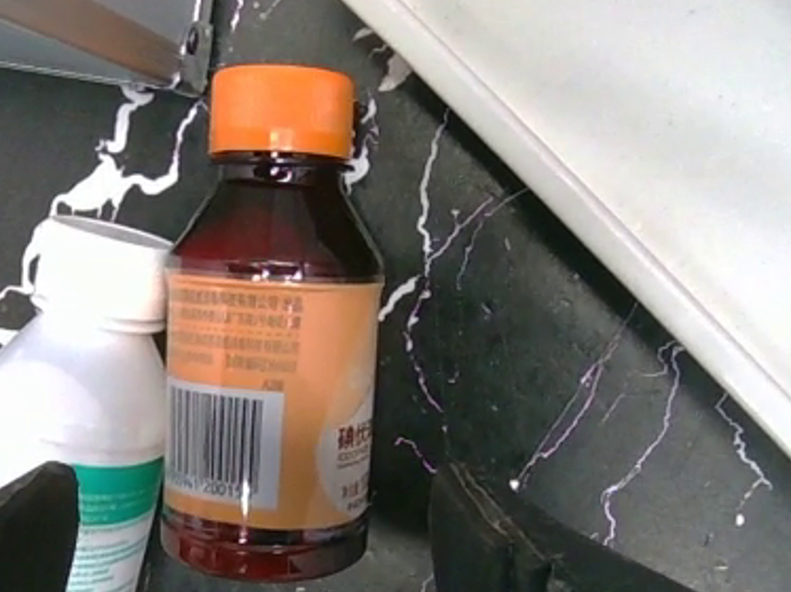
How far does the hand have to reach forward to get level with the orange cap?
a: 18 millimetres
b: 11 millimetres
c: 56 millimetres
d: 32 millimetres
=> c
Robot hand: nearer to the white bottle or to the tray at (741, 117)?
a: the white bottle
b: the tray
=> a
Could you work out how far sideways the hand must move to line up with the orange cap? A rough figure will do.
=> right by 3 millimetres
